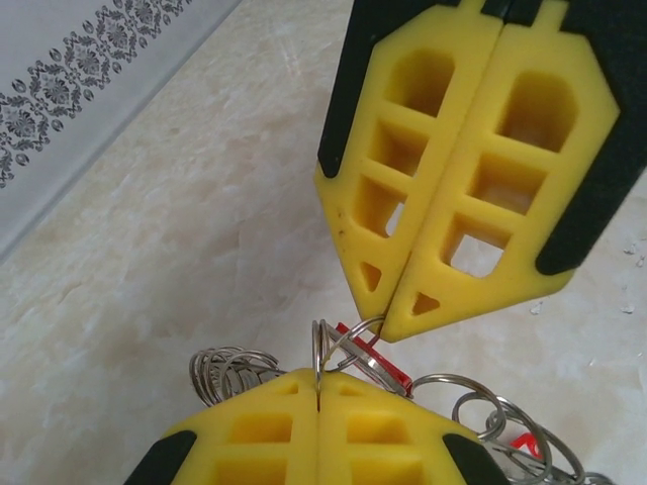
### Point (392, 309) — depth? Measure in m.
About 0.080 m.

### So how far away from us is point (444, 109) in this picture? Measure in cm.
About 6.6 cm.

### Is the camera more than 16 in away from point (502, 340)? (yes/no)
No.

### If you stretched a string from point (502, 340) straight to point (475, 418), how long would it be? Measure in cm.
About 5.5 cm.

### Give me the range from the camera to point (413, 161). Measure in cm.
About 8.3 cm.

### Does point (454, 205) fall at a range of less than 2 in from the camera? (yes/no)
No.

